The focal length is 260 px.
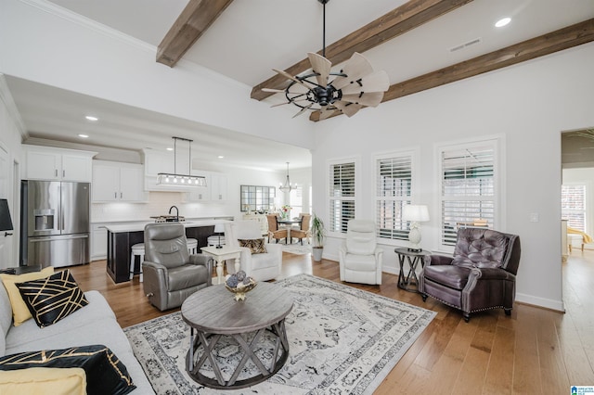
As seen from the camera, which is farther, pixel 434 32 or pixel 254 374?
pixel 434 32

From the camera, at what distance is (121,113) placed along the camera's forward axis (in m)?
3.58

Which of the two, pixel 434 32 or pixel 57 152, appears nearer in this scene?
pixel 434 32

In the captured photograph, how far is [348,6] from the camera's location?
2623mm

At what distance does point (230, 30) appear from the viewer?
2.99 m

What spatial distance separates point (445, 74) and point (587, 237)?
659 centimetres

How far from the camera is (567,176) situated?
24.4 ft

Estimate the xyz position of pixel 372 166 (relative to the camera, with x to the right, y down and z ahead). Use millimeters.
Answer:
(1493, -614, 5113)

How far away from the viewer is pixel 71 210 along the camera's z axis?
17.3 ft

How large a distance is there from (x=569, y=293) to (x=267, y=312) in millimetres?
4625

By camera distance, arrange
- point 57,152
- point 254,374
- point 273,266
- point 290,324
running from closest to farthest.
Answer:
point 254,374
point 290,324
point 273,266
point 57,152

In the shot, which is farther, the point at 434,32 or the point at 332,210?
the point at 332,210

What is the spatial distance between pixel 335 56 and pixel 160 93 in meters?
2.37

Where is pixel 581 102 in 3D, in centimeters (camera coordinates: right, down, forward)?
(347, -116, 316)

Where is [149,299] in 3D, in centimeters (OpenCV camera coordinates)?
(-194, 134, 342)

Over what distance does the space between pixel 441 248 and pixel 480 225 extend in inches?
25.8

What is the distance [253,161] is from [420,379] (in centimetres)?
734

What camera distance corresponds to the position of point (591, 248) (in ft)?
22.5

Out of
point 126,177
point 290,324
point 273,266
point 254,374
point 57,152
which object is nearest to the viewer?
point 254,374

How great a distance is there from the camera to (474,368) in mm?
2148

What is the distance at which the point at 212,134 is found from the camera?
478 cm

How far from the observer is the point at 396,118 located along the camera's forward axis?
4.78 m

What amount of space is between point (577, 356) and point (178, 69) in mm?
5464
